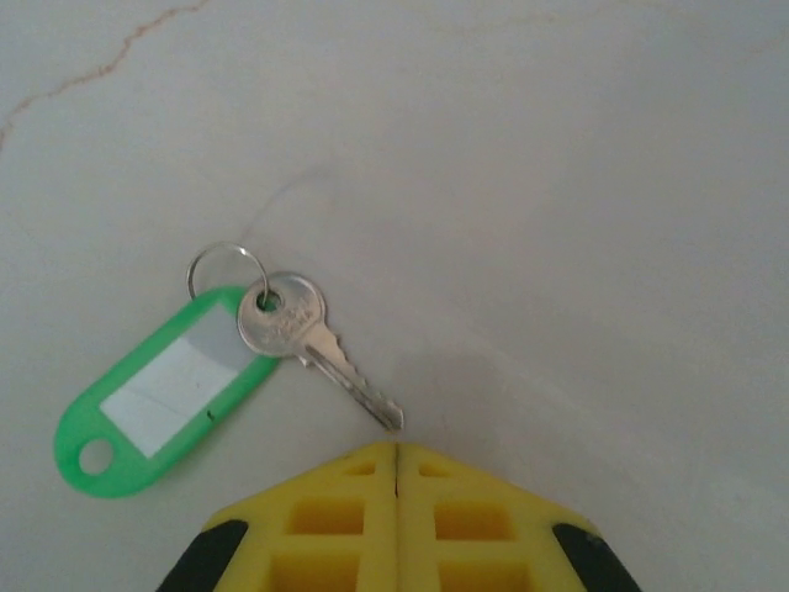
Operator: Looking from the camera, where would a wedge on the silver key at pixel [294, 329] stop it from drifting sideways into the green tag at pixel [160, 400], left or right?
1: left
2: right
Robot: 1: left
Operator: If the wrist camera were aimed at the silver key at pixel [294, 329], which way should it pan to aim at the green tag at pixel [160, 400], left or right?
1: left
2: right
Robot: 1: left
